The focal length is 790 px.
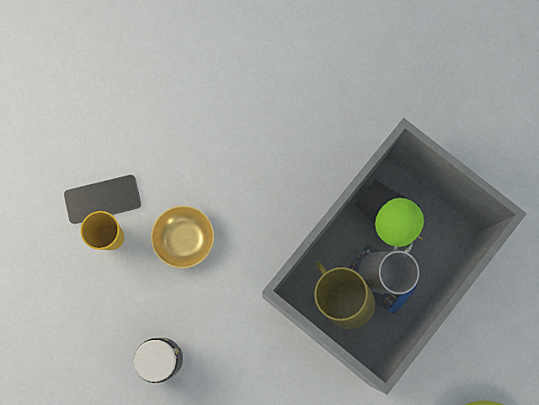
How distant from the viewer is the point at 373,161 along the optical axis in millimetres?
1333

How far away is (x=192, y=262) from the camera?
150.2 cm

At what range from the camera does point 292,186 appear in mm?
1549

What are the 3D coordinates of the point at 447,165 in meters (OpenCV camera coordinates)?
(0.304, -0.063, 1.353)

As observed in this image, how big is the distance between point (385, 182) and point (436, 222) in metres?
0.125

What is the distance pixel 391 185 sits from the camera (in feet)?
5.076

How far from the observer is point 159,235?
4.978ft

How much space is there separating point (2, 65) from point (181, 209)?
1.544ft

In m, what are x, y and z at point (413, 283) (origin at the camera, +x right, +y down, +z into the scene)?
(0.245, 0.138, 1.341)

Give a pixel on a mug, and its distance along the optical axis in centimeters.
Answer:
(392, 271), 143.5 centimeters

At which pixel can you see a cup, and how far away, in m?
[102,231], 1.529 m

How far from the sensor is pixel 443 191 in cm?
149.2

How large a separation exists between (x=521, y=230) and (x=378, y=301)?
1.068ft

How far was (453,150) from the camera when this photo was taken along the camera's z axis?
1.562 m

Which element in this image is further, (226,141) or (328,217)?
(226,141)

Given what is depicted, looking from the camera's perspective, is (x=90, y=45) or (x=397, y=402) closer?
(x=397, y=402)

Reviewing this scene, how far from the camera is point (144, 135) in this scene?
1.564m

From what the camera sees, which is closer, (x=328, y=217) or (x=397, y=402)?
(x=328, y=217)

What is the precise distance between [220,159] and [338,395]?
0.504 metres
